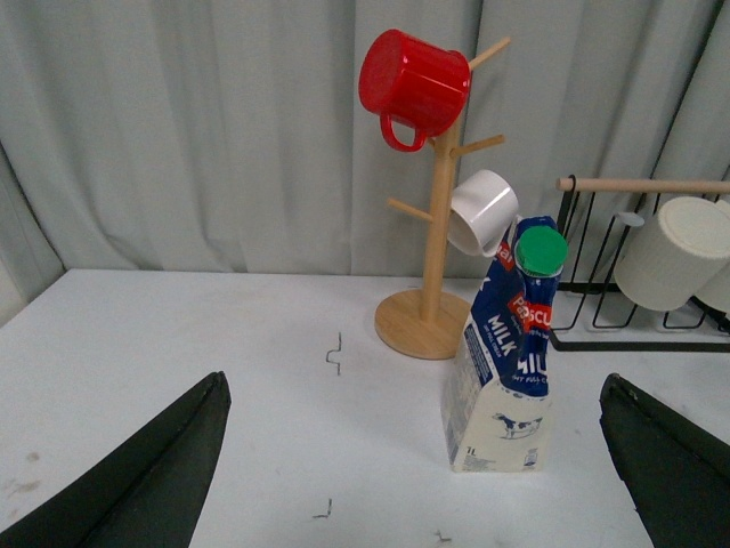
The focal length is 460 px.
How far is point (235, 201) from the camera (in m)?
0.557
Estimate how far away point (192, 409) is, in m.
0.084
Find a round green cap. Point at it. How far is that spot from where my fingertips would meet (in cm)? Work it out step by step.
Where the fingertips would meet: pixel (404, 377), depth ≈ 10.2 cm
Round green cap: pixel (541, 251), depth ≈ 28.1 cm
Forward = object depth − fingertip depth = 28.1 − 10.2 = 17.9 cm
Right of the fingertips ≈ 10.0 cm
Down from the fingertips ≈ -3.9 cm
Distance = √(forward² + right² + down²) = √(17.9² + 10.0² + (-3.9)²) = 20.9 cm
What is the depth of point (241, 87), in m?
0.473
